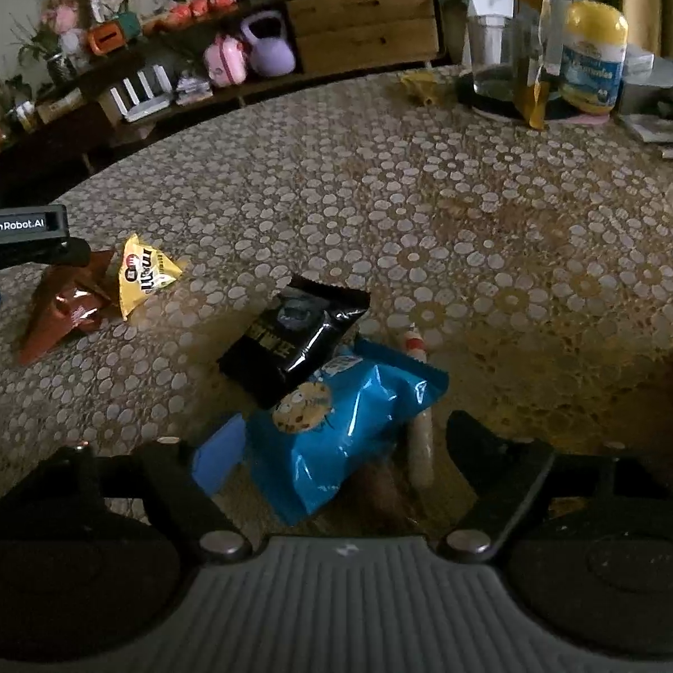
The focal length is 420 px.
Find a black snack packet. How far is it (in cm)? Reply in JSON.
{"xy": [296, 339], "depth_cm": 19.8}
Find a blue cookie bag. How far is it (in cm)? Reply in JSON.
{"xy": [344, 421], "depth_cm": 15.2}
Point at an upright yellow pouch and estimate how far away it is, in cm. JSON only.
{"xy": [532, 44], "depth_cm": 26.9}
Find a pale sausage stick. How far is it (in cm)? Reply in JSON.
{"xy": [419, 451], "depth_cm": 17.0}
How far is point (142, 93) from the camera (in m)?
1.47
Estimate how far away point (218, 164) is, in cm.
37.4
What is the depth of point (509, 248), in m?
0.24
